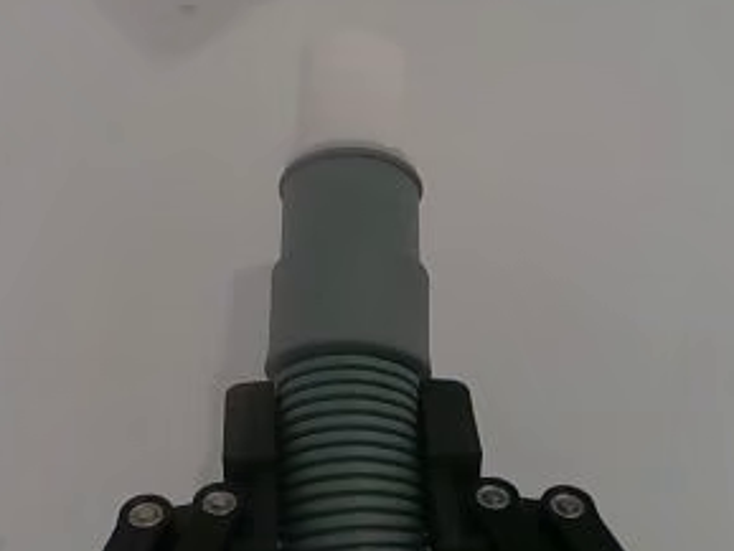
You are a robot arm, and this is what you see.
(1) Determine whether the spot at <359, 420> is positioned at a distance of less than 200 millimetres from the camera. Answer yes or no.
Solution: Yes
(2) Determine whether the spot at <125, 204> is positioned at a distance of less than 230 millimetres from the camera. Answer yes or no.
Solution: No
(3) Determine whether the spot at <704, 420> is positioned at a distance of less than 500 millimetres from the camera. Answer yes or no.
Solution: Yes
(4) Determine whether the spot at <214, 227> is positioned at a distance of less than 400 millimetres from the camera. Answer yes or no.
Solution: Yes
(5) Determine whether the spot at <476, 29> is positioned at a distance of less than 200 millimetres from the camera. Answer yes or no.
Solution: No
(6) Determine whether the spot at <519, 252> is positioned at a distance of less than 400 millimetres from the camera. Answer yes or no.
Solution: Yes
